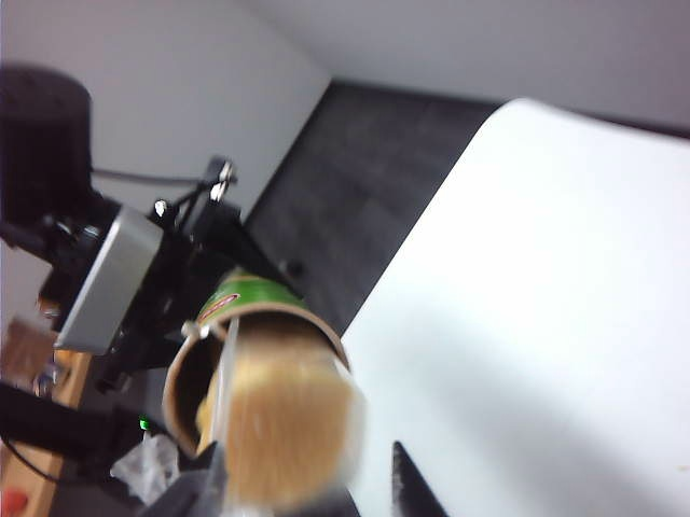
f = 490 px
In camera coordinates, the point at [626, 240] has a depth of 0.42 metres.
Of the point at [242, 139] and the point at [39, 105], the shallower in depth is the point at [39, 105].
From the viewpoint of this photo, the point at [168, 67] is 2.86 metres away.
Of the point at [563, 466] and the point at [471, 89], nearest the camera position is the point at [563, 466].
